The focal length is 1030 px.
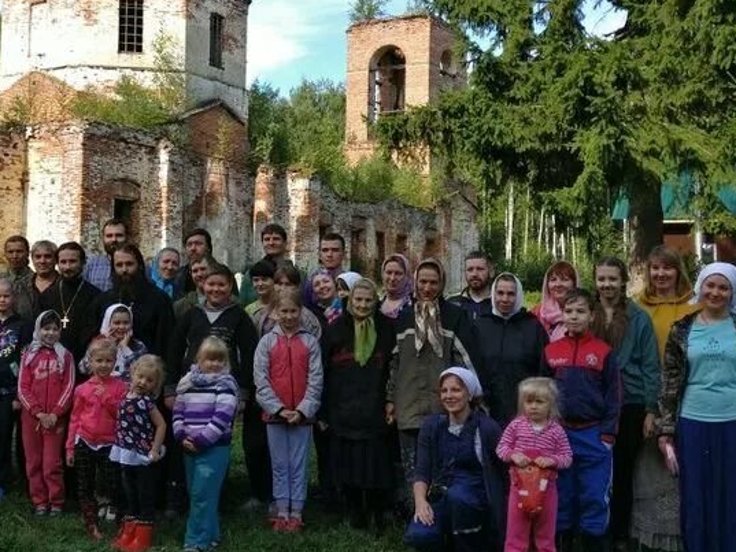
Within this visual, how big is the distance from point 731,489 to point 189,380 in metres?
3.06

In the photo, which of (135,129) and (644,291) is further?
(135,129)

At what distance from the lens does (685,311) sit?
5.98 meters

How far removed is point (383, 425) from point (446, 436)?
790mm

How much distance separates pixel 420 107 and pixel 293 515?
9.72 m

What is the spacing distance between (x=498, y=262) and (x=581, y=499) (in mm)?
34819

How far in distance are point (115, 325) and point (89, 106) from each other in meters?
17.5

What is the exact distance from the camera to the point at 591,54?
14.0 m

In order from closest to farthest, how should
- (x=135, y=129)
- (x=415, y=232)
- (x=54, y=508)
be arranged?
(x=54, y=508)
(x=135, y=129)
(x=415, y=232)

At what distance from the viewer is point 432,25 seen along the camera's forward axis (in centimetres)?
3533

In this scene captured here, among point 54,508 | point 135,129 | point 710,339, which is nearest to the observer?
point 710,339

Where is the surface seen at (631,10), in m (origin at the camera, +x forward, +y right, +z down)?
(14.41, 3.60, -3.67)

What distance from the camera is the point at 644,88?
1401 centimetres

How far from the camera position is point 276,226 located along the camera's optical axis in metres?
8.09

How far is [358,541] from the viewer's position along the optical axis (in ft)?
20.6

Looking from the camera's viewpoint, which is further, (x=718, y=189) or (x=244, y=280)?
(x=718, y=189)

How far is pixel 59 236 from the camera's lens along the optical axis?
824 inches

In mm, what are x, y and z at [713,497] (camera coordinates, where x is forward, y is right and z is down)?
(5581, 1773, 1142)

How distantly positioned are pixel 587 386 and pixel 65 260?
11.8ft

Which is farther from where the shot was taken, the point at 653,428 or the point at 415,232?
the point at 415,232

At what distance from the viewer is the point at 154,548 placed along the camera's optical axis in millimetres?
6004

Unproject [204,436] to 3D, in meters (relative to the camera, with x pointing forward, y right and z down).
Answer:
(6.07, -0.97, 0.95)

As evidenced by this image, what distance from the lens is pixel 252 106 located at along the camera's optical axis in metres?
30.1
